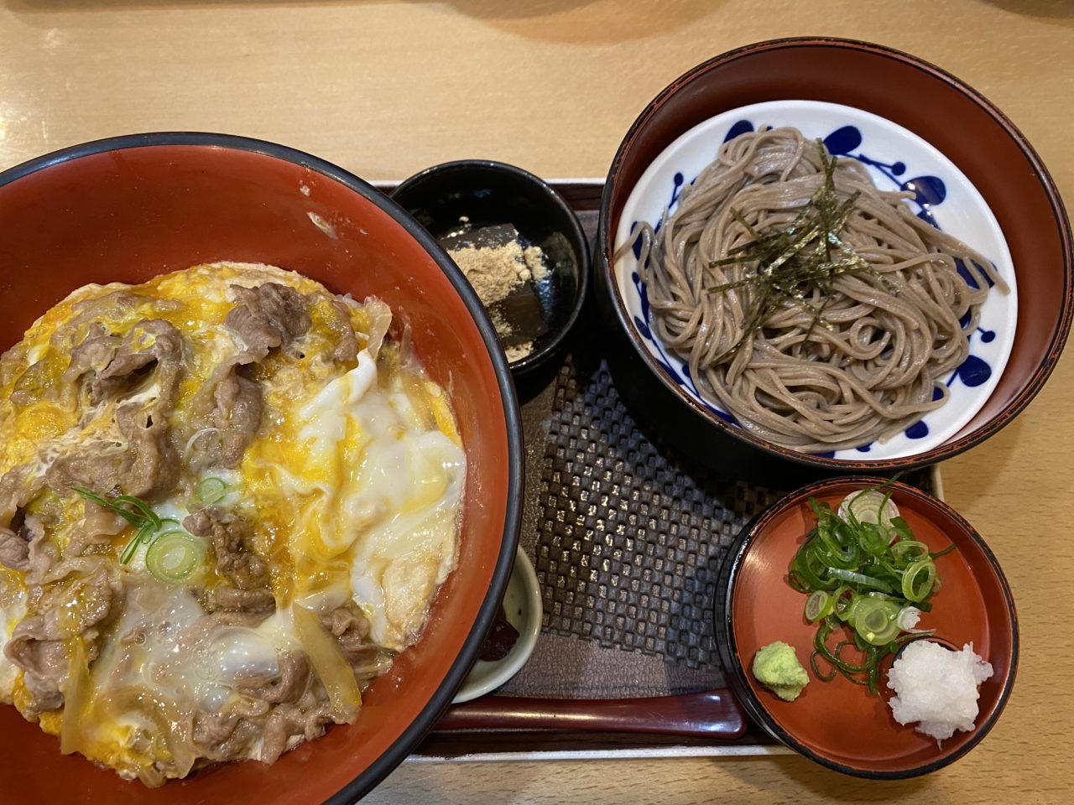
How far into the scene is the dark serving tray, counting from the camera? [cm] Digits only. 33.6
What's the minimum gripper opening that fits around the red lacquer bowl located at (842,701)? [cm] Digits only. 11.4
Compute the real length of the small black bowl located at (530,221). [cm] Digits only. 8.9
